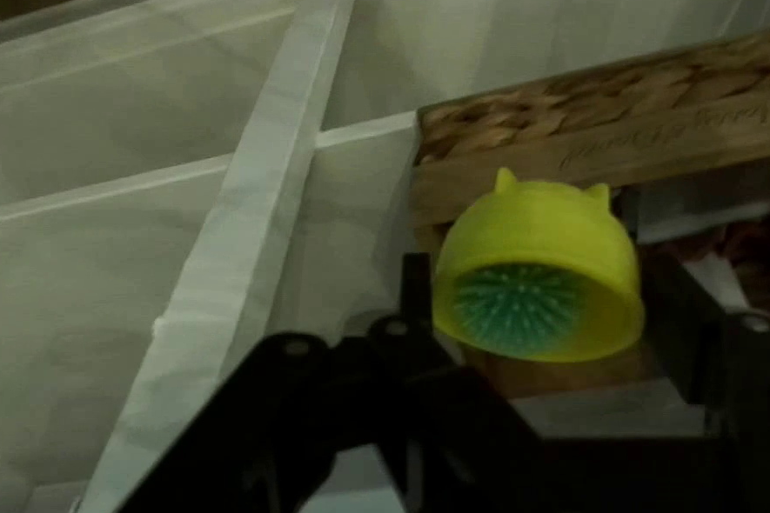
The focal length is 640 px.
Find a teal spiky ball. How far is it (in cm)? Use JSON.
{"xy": [518, 299], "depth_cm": 16.3}
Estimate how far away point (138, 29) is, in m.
0.742
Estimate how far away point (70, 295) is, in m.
0.592
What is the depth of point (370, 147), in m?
0.474
